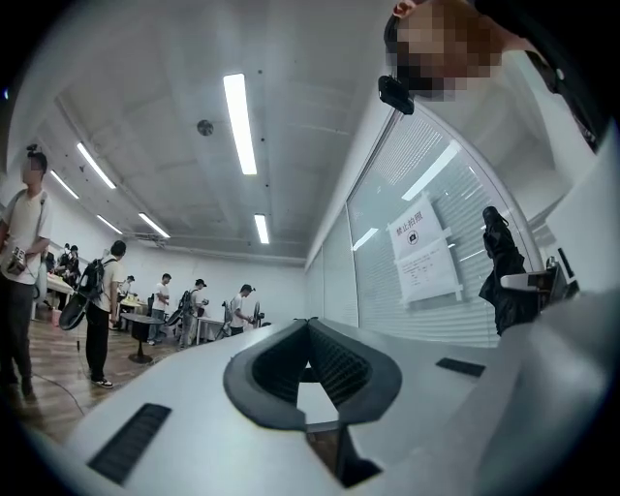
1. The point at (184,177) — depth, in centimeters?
246.9 centimeters.
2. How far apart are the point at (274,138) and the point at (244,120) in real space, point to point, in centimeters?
97.9 centimeters.
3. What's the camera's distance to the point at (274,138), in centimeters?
194.7 centimeters.
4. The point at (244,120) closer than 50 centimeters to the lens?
No.
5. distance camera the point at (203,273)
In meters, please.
4.081 meters.
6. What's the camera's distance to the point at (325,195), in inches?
102.6 inches.
